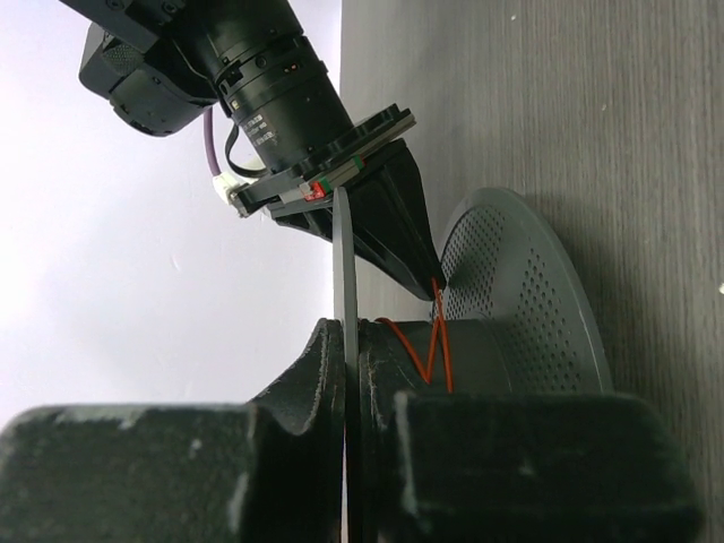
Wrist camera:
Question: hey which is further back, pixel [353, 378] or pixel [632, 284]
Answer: Pixel [632, 284].

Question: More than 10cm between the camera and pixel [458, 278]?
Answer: Yes.

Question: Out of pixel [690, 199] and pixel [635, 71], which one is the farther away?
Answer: Pixel [635, 71].

